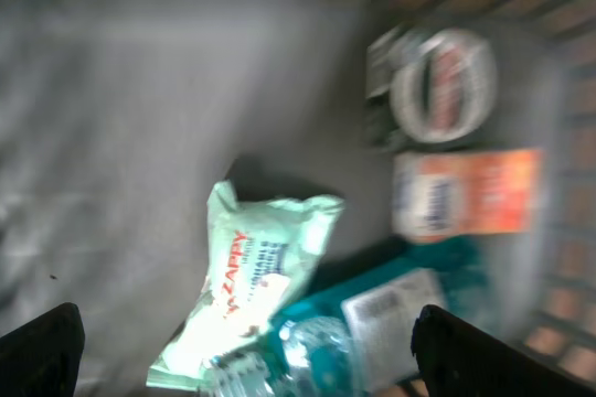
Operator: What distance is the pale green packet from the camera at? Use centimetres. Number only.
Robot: 19.3
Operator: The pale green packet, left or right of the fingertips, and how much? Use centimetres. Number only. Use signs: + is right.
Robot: 1.1
